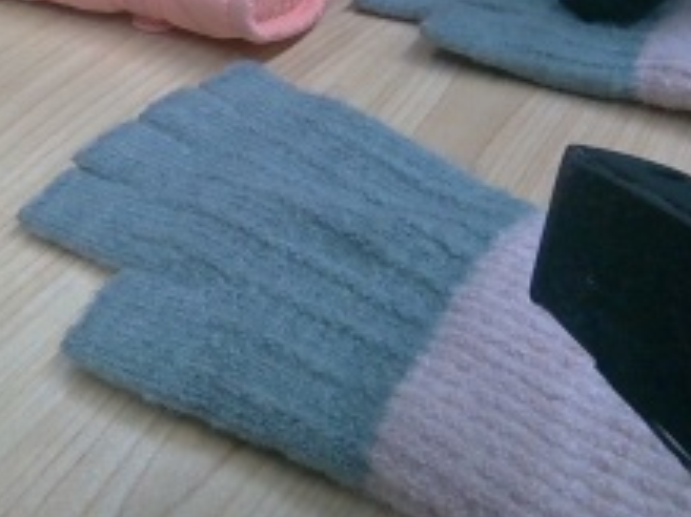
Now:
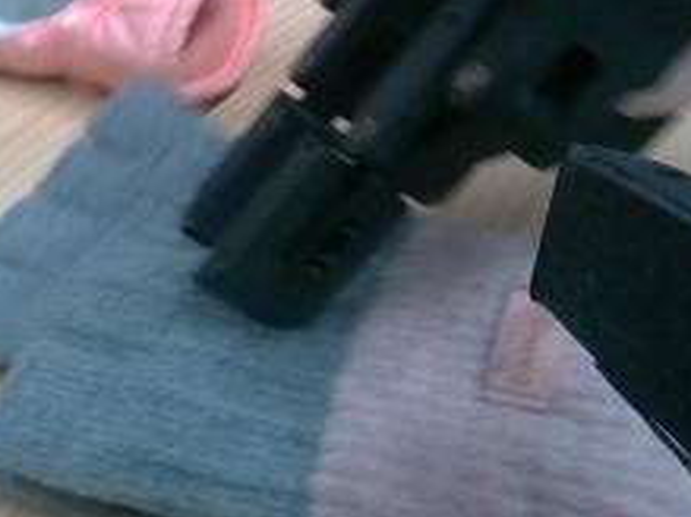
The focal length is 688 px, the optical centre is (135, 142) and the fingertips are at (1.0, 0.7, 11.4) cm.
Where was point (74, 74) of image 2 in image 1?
[142, 10]
